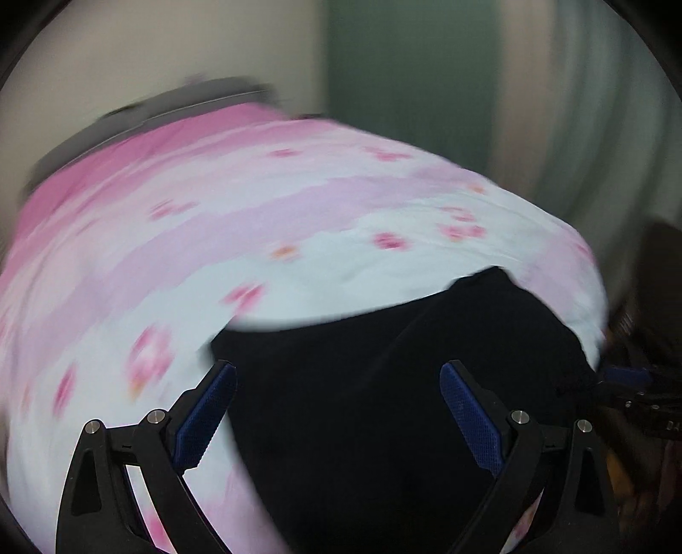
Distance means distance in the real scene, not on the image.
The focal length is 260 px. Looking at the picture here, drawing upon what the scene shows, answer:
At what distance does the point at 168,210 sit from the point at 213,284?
262 millimetres

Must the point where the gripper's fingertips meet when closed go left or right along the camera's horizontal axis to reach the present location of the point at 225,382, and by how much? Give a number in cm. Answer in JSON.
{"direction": "left", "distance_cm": 4.7}

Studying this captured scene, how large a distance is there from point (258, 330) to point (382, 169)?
1.798 feet

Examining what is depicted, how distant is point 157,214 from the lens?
1.409 ft

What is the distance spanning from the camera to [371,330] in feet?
0.91

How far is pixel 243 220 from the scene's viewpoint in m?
0.44

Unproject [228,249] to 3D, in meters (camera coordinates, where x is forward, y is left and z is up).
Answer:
(0.380, 0.174, 0.061)

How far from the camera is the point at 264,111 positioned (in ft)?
3.68

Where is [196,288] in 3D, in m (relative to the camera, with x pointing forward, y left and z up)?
(0.320, 0.195, 0.001)

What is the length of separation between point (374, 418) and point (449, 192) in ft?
1.97

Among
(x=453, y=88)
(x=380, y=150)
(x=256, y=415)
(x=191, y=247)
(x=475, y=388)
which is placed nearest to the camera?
(x=475, y=388)

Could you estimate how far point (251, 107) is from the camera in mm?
1136

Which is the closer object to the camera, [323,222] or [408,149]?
[323,222]

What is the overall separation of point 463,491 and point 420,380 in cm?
12.0

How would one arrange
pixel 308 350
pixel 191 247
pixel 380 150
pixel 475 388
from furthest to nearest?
pixel 380 150 > pixel 191 247 > pixel 308 350 > pixel 475 388

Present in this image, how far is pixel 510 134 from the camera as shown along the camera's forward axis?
40.74 inches

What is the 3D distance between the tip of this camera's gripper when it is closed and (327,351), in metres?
0.14

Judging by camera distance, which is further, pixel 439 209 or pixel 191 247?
pixel 439 209

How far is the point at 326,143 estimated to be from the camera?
75.3cm

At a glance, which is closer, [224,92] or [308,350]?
[308,350]

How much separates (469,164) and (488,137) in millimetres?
230

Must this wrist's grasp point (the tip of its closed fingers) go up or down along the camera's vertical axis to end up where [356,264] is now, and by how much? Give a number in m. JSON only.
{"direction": "up", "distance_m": 0.072}

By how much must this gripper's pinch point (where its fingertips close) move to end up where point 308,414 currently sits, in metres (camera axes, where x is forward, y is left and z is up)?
(0.083, 0.027, -0.077)

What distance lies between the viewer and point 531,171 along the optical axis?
105.6cm

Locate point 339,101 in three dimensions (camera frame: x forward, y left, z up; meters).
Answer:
(1.778, 0.001, 1.565)

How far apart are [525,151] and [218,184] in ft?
4.89

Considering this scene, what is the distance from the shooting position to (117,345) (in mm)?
247
